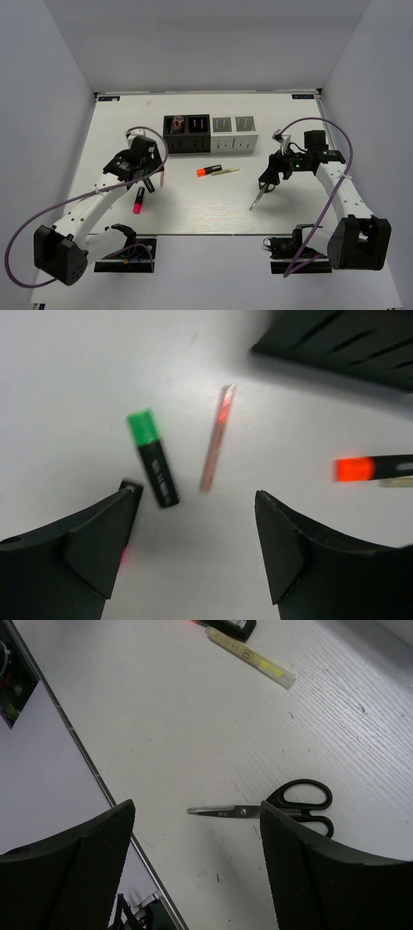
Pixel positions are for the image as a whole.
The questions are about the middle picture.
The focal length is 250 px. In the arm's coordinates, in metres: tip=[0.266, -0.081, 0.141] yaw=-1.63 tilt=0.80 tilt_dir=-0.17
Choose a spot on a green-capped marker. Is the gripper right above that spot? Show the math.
Green-capped marker: pixel (153, 460)
Spot straight below the gripper: (184, 471)
Offset right in the picture ≈ -0.032 m
Offset up in the picture ≈ 0.014 m
Picture right, in the arm's axes = (cos(yaw), sin(yaw)) = (cos(-1.63), sin(-1.63)) = (-0.059, -0.998)
Picture up, in the arm's axes = (-sin(yaw), cos(yaw)) = (0.998, -0.059)
Move = offset right × picture right + offset up × picture up = -0.032 × (-0.059, -0.998) + 0.014 × (0.998, -0.059) = (0.016, 0.031) m
Target = tip + move = (0.266, -0.081) + (0.016, 0.031) = (0.282, -0.050) m
Distance to move = √(0.016² + 0.031²) = 0.035 m
Lined up (within 0.02 m)? 0.035 ≥ 0.02, so no
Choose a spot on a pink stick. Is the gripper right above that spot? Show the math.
Pink stick: pixel (216, 447)
Spot straight below the gripper: (184, 471)
Offset right in the picture ≈ 0.034 m
Offset up in the picture ≈ 0.027 m
Picture right, in the arm's axes = (cos(yaw), sin(yaw)) = (cos(-1.63), sin(-1.63)) = (-0.059, -0.998)
Picture up, in the arm's axes = (-sin(yaw), cos(yaw)) = (0.998, -0.059)
Move = offset right × picture right + offset up × picture up = 0.034 × (-0.059, -0.998) + 0.027 × (0.998, -0.059) = (0.025, -0.036) m
Target = tip + move = (0.266, -0.081) + (0.025, -0.036) = (0.291, -0.117) m
Distance to move = √(0.025² + (-0.036)²) = 0.044 m
Lined up (within 0.02 m)? 0.044 ≥ 0.02, so no
